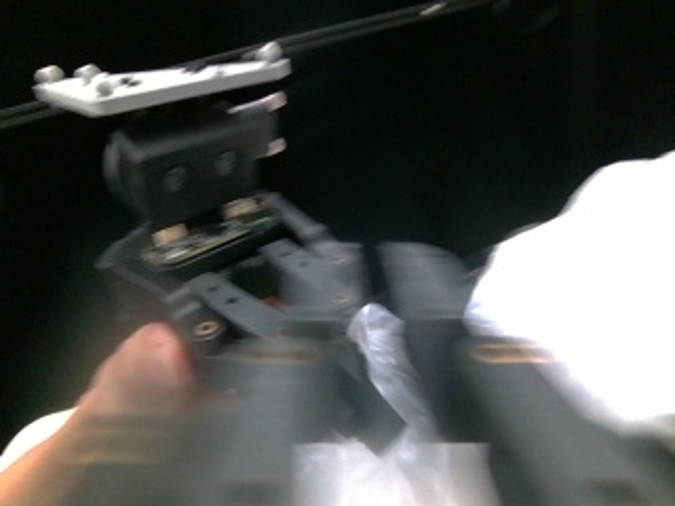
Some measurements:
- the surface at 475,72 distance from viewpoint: 1.35 meters.
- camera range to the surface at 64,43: 0.94 meters.
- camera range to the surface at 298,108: 1.18 meters.
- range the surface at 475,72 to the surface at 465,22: 0.14 meters.
